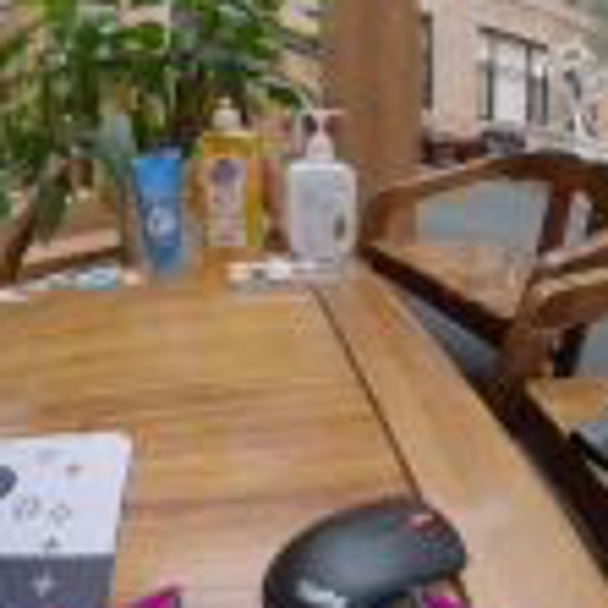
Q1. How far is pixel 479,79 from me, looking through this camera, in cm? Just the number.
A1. 632.5

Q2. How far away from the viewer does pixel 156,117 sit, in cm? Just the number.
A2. 104.1

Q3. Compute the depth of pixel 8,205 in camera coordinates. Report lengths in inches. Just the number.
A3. 41.7

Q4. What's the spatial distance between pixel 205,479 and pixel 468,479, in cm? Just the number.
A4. 15.8

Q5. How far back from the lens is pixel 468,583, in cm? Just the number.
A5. 19.1

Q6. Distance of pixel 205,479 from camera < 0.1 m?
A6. no

